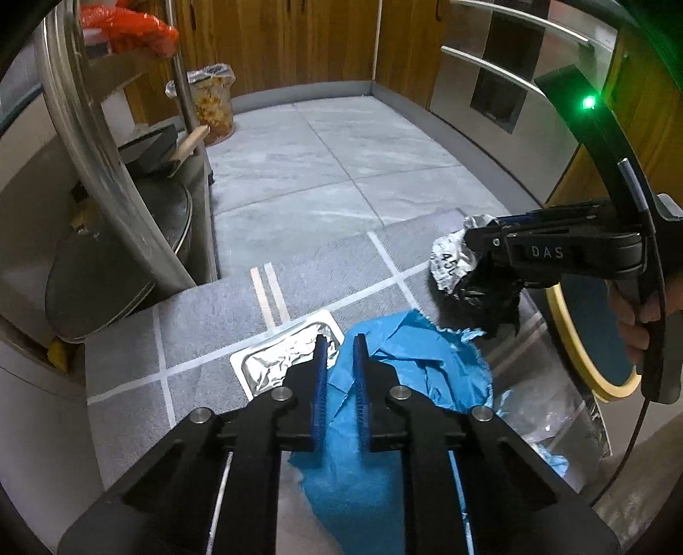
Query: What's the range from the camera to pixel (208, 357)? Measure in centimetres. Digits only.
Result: 20.7
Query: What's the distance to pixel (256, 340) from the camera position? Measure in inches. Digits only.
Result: 8.6
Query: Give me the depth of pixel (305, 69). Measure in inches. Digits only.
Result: 36.9
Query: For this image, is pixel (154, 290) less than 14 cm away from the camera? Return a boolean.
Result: False
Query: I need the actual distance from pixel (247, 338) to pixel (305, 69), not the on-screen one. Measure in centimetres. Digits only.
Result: 127.1
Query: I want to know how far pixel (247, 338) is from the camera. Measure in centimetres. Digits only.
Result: 22.0
